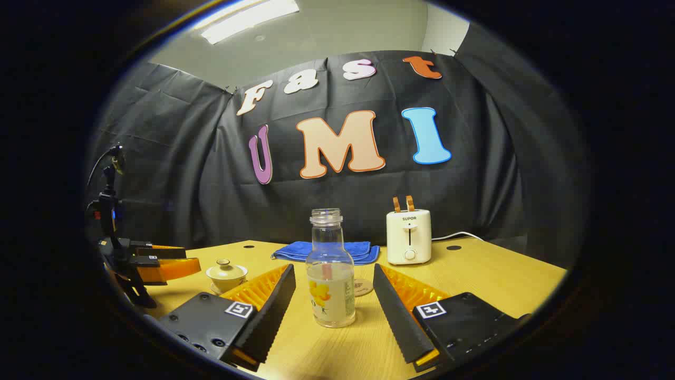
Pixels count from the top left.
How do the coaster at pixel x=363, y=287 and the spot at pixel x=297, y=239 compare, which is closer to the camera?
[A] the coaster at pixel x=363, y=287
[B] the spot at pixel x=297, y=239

[A] the coaster at pixel x=363, y=287

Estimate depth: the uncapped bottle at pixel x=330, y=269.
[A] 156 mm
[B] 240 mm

[A] 156 mm

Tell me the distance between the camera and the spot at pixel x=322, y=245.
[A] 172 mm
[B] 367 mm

[A] 172 mm

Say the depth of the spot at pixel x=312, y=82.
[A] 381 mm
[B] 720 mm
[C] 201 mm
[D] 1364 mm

[B] 720 mm

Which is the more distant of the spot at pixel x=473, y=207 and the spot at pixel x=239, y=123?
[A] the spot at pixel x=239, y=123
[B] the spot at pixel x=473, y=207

[A] the spot at pixel x=239, y=123

